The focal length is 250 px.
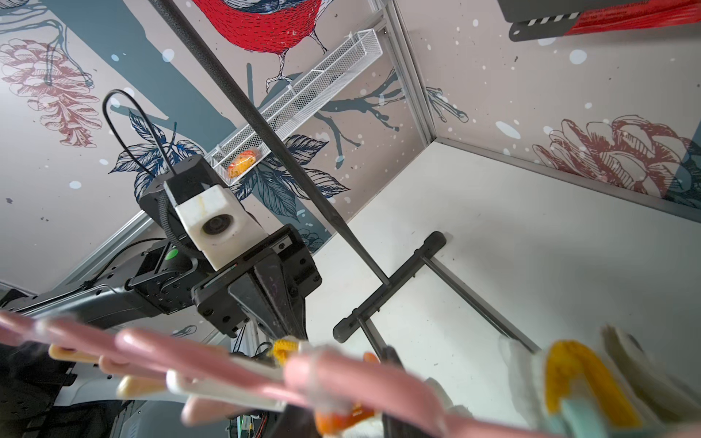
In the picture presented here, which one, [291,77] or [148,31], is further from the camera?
[291,77]

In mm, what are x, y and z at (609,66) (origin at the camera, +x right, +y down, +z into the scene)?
(399, -217, 380)

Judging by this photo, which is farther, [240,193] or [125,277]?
[240,193]

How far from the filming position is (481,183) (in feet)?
1.964

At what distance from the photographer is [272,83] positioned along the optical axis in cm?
59.0

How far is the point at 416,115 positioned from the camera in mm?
785

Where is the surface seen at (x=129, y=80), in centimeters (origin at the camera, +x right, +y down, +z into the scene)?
(-43.6, -24.9, 48.1)

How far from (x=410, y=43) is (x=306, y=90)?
31.6cm

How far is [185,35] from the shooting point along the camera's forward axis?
222mm

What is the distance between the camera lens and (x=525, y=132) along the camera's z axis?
0.558 m

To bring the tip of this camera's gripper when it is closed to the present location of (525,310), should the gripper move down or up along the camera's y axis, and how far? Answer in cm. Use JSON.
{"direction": "down", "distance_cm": 9.2}

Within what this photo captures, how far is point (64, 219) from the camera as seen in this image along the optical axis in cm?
51.9

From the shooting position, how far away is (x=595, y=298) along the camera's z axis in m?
0.367

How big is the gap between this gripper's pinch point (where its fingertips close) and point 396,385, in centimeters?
2.7

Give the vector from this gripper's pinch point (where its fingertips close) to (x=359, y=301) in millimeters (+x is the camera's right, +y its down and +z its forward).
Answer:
(17, 133, 477)

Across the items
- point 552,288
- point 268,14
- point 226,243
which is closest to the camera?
point 226,243

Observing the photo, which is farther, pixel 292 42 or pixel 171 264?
pixel 292 42

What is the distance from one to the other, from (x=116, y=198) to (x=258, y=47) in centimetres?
44.4

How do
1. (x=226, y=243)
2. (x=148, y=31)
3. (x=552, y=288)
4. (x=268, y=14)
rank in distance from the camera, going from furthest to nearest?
1. (x=268, y=14)
2. (x=148, y=31)
3. (x=552, y=288)
4. (x=226, y=243)

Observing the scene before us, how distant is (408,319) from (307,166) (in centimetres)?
46.3

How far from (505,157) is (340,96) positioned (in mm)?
452

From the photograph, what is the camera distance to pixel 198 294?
0.669 ft

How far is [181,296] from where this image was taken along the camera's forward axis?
0.926 ft

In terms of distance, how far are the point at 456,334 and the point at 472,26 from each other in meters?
0.565

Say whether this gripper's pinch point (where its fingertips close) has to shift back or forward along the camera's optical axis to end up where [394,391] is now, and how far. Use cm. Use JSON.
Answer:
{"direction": "back", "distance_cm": 2.4}

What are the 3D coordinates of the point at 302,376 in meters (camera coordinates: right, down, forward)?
(-0.017, 0.051, 0.085)

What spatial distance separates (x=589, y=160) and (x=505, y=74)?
231 mm
